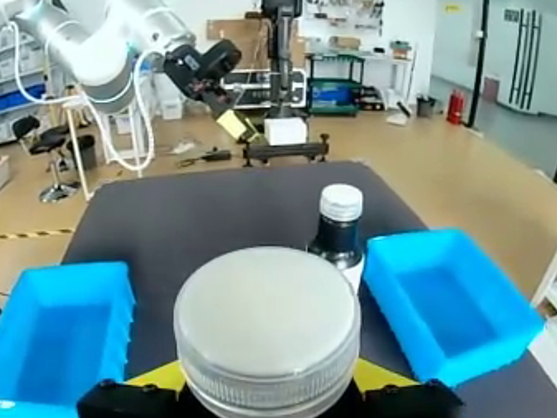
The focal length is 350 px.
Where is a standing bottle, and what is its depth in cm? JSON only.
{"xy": [338, 223], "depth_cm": 32.7}
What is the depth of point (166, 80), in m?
3.820
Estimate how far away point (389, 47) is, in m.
4.301
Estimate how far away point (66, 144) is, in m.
2.450
